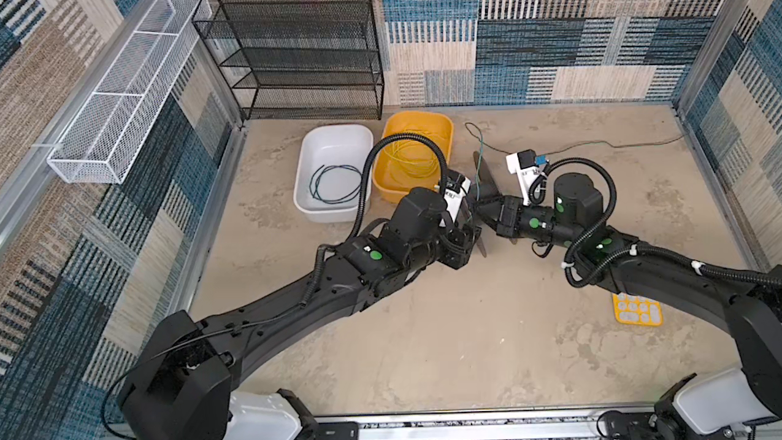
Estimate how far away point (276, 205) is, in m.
1.047
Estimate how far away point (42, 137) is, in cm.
65.4
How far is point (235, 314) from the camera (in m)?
0.470
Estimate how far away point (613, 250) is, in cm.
64.9
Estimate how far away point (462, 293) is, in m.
0.916
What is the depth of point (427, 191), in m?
0.654
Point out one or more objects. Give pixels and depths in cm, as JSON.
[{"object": "white wire mesh basket", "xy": [99, 145], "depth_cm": 71.0}, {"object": "black wire shelf rack", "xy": [289, 48], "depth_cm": 112.3}]
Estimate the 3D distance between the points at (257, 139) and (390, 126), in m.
0.351
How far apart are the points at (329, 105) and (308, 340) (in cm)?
62.0
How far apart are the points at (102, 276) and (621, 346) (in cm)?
90.4
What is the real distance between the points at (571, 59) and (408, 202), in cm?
75.1
